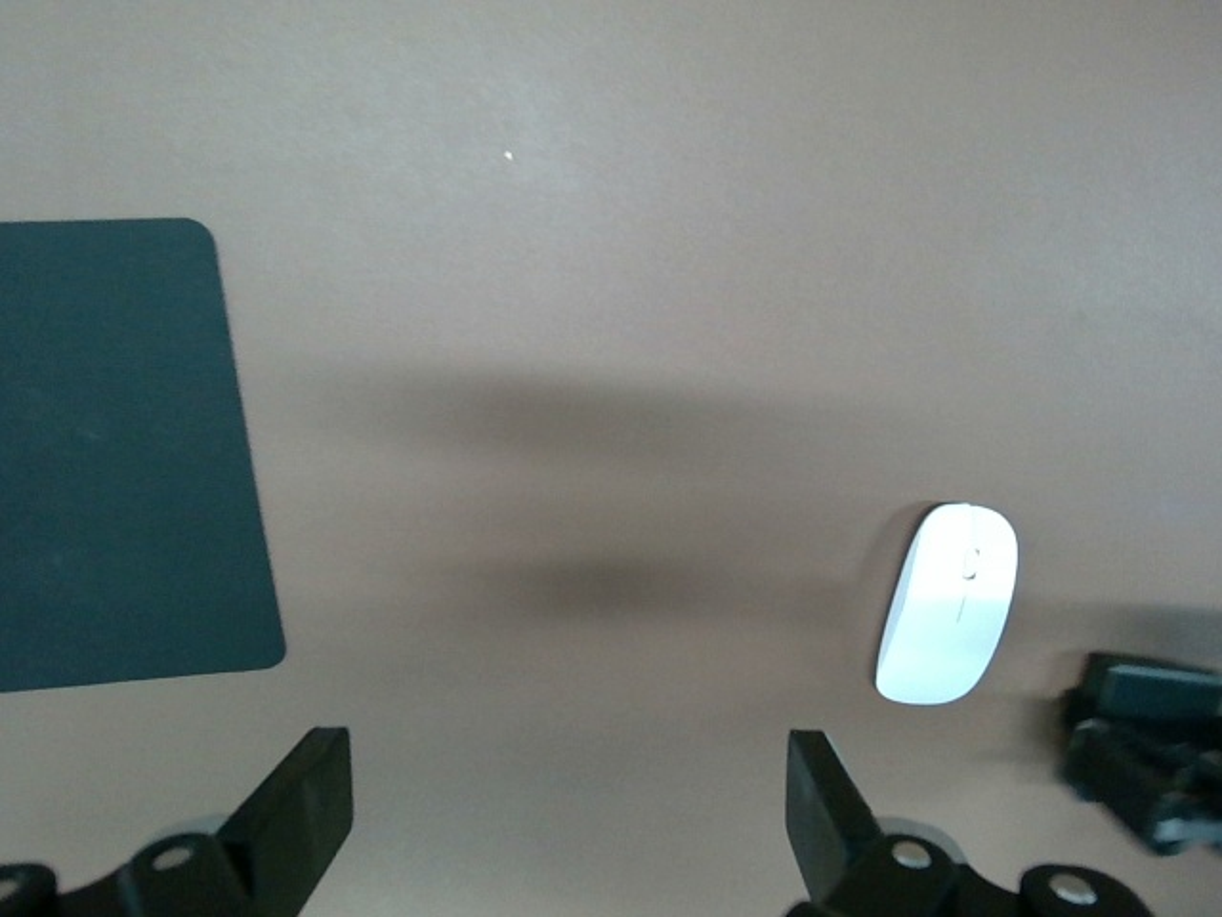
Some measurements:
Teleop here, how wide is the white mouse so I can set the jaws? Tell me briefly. 0.058 m, roughly.
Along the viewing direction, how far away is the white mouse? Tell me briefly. Estimated at 0.362 m.
